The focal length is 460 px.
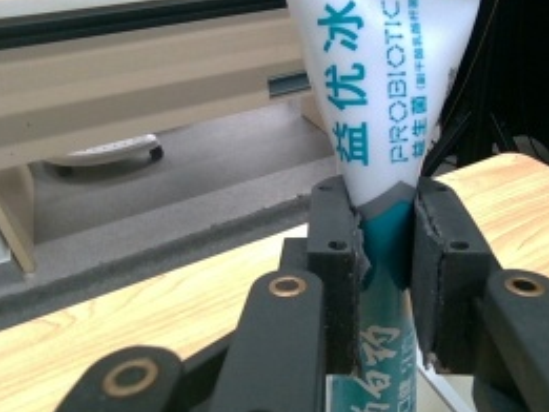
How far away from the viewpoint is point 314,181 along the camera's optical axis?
5.508ft

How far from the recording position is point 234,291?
1.279 ft

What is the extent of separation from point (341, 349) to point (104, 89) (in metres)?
1.316

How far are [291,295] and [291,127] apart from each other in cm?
205.2

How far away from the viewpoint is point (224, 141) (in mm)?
2024

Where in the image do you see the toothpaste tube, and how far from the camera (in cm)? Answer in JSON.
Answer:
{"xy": [381, 95], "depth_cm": 8.0}

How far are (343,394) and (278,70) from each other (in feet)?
4.634

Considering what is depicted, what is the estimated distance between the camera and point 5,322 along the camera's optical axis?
4.183ft

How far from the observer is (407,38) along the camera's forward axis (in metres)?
0.076

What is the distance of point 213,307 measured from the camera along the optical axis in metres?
0.377

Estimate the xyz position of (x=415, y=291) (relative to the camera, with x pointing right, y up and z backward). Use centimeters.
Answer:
(2.8, -1.7, -9.0)

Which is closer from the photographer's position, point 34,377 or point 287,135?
point 34,377

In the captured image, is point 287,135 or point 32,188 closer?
point 32,188

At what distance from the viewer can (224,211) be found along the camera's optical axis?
5.208 feet

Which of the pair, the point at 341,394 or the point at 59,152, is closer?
the point at 341,394

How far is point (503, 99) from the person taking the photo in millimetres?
1355

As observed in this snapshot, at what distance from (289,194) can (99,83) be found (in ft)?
2.271

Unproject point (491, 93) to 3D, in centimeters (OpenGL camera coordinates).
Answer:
(65.7, 34.2, -130.3)
